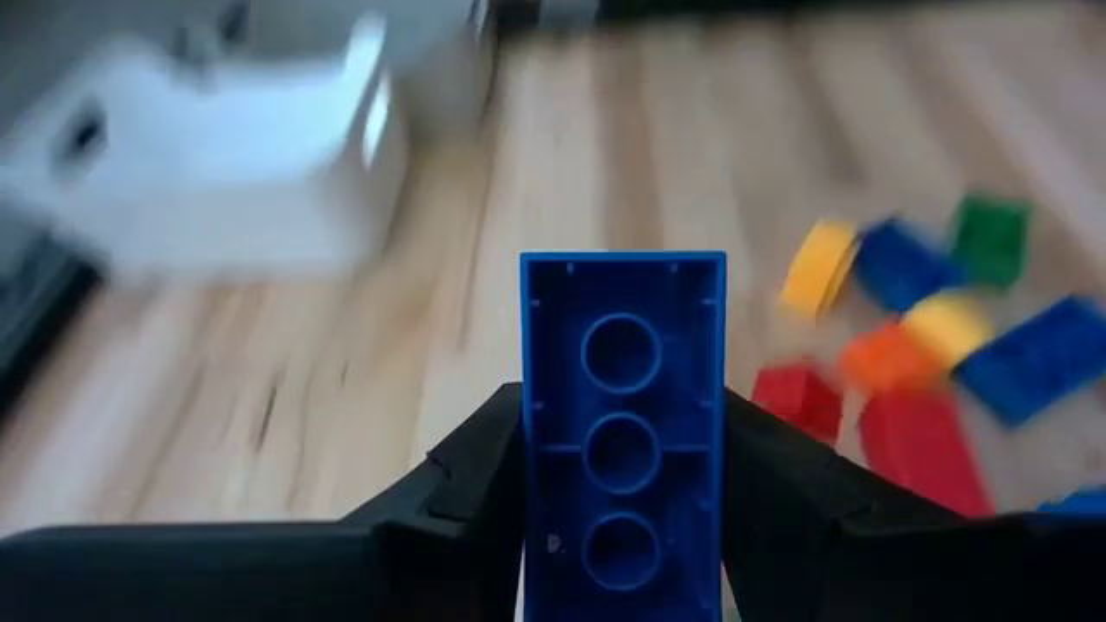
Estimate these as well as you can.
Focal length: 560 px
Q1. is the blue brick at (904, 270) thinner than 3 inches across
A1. yes

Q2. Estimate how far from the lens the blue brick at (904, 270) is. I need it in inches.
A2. roughly 10.7 inches

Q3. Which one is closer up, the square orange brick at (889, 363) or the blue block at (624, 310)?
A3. the blue block

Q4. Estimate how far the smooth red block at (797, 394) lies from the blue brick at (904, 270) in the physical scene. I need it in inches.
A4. roughly 3.6 inches

